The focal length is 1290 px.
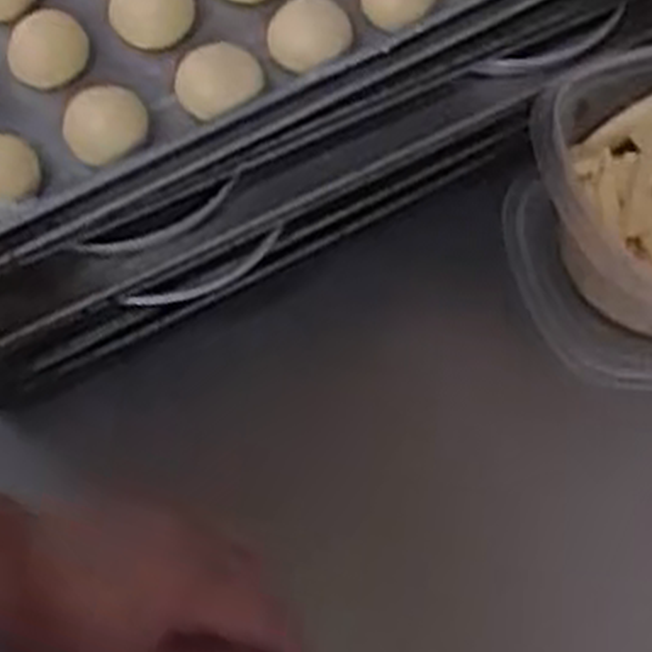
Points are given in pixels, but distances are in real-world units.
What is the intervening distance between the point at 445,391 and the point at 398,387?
26 mm

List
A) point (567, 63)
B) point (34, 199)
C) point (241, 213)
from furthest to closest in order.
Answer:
point (567, 63), point (241, 213), point (34, 199)

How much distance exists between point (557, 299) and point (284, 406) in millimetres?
183

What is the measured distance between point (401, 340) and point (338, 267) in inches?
2.13

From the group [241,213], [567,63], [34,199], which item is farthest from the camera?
[567,63]

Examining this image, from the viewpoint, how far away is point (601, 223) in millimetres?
674

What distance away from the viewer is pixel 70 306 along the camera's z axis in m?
0.604

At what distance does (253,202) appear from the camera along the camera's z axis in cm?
65.0

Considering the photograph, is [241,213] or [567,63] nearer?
[241,213]

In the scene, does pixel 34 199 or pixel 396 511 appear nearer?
pixel 34 199

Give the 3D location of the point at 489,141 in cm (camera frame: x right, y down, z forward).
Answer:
(9.1, -10.3, 72.6)

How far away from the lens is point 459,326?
0.740 m

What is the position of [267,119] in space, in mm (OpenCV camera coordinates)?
(-28, -99, 615)

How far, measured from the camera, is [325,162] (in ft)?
2.172

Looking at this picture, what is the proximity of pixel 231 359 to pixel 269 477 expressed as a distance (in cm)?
6.8

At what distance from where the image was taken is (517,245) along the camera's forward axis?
77.9cm

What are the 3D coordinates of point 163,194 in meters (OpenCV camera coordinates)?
(-0.076, -0.062, 0.604)

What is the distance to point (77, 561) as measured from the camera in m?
0.566

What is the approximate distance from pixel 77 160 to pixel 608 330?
12.58 inches

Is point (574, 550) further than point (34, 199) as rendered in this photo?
Yes

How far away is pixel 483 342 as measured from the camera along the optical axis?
74.0 centimetres

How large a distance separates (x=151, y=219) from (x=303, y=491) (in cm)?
18.5

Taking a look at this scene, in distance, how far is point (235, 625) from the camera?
570 millimetres
